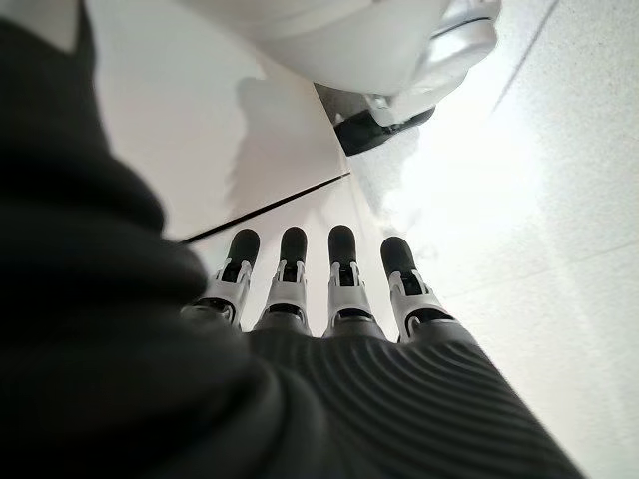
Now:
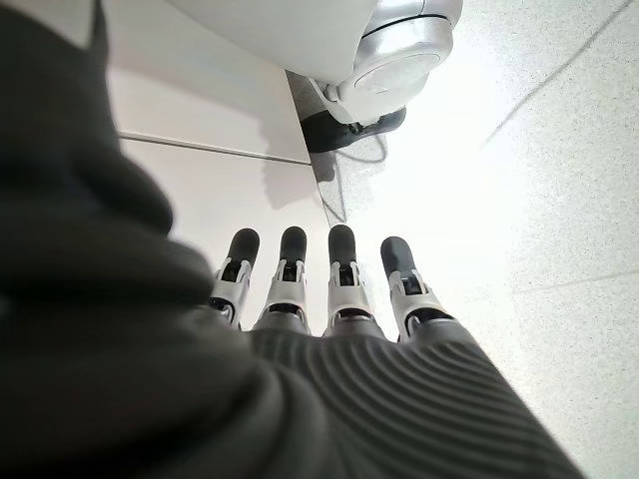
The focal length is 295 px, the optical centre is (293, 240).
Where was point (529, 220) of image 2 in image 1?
[577, 188]
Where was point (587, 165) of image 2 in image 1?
[628, 126]
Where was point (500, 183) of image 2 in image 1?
[543, 156]
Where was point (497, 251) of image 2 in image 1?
[549, 224]
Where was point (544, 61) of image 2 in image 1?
[570, 30]
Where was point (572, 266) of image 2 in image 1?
[627, 228]
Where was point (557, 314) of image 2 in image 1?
[617, 277]
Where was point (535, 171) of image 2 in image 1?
[577, 139]
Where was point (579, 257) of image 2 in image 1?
[632, 218]
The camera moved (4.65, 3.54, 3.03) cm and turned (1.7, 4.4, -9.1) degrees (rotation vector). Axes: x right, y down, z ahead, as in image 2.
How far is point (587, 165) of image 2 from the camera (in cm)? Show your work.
Match in image 1: (628, 126)
Lens distortion: too large to triangulate
Depth by eye: about 44.4 cm
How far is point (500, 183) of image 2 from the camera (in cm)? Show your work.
Match in image 1: (543, 156)
Lens distortion: small
Without the rotation = (543, 156) rotated by (-1.7, -4.4, 9.1) degrees = (514, 206)
Parallax in y = 206 - 183 = 23 px
Pixels from centre = 206 - 240 = -34 px
Depth = (focal length * move down - pixels from centre * move ahead) / parallax = (295 * 3.54 - (-34) * 3.03) / 23 = (1044.3 - (-103.02)) / 23 = 1147.32 / 23 = 49.9 cm
